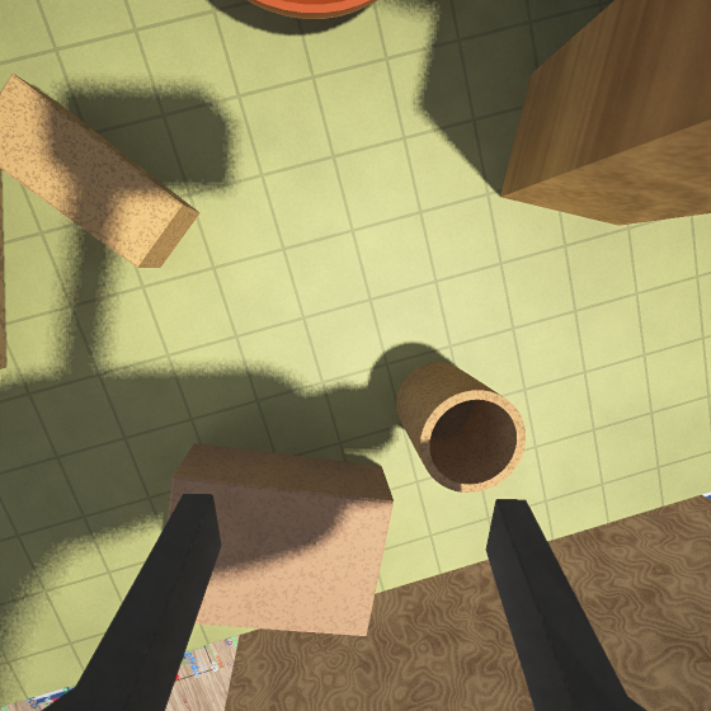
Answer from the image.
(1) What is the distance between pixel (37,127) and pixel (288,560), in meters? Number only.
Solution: 0.161
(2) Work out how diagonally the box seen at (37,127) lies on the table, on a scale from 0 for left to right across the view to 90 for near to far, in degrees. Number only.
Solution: 39
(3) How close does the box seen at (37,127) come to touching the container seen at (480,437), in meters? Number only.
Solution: 0.100
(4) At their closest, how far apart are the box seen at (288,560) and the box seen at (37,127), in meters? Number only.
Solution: 0.070
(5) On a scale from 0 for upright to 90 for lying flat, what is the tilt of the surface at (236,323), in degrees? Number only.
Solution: 90
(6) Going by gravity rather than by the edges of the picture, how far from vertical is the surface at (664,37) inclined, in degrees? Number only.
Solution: 0
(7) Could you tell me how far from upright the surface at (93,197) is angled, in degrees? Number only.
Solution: 90
